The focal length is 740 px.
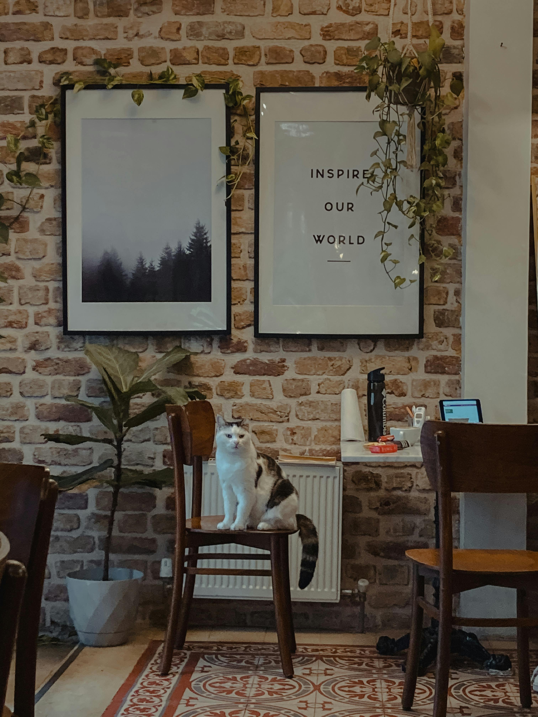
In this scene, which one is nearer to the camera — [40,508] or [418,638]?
[40,508]

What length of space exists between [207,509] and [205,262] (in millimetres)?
1146

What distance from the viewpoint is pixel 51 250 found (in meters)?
3.53

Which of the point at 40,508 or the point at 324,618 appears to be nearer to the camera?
the point at 40,508

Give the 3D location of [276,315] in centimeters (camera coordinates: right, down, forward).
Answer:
(4, -20, 346)

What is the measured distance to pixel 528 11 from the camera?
3.22 metres

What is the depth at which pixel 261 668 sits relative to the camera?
2.88 m

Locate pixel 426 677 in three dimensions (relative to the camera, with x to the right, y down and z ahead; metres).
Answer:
(0.61, 1.23, 2.83)

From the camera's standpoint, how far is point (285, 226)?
344 cm

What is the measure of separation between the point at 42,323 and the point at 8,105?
1052 millimetres

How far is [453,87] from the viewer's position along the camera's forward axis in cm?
319

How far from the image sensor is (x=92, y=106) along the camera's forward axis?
3.47 m

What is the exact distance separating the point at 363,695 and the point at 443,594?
27.4 inches

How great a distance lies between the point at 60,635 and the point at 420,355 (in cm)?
208

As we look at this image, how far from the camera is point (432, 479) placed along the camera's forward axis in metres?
2.20

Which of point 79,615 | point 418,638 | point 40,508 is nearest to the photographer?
point 40,508

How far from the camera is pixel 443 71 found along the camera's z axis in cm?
341

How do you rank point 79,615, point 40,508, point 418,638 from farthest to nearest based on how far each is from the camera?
point 79,615 → point 418,638 → point 40,508

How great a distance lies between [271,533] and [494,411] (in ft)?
3.99

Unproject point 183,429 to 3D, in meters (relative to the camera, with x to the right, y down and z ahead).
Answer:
(-0.33, 0.27, 2.83)

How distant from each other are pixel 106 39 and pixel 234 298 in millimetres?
1372

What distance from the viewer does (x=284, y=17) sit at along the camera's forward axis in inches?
136
